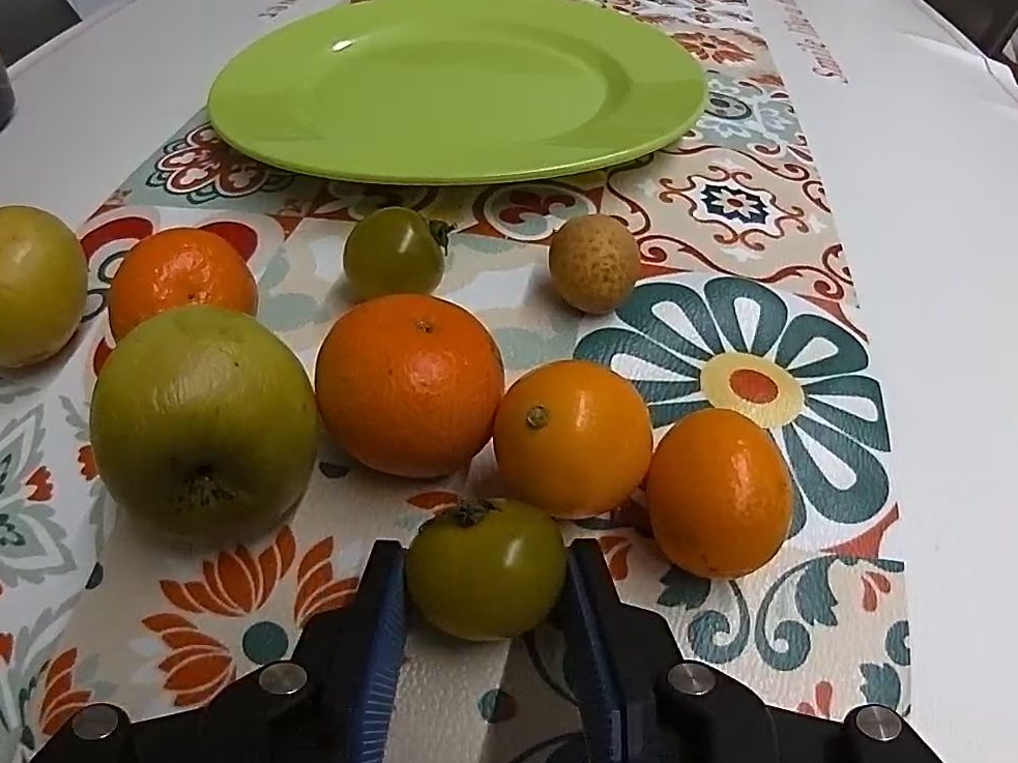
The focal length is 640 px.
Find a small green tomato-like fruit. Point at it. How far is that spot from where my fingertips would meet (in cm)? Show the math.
Where the fingertips would meet: pixel (490, 563), depth ~ 12.9 cm
Small green tomato-like fruit: pixel (487, 576), depth ~ 10.3 cm
Ahead = object depth - fingertip depth = 10.3 - 12.9 = -2.6 cm
Right of the fingertips ~ -0.1 cm
Down from the fingertips ~ -0.5 cm
Total distance = sqrt(ahead**2 + right**2 + down**2) = sqrt((-2.6)**2 + (-0.1)**2 + (-0.5)**2) = 2.6 cm
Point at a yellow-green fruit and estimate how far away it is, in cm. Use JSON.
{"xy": [16, 286], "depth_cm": 14.1}
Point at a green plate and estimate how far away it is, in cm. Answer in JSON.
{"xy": [456, 89], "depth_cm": 26.3}
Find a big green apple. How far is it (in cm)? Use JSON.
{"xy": [204, 422], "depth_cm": 10.5}
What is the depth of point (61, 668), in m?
0.11
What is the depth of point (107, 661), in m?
0.11
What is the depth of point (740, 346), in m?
0.17
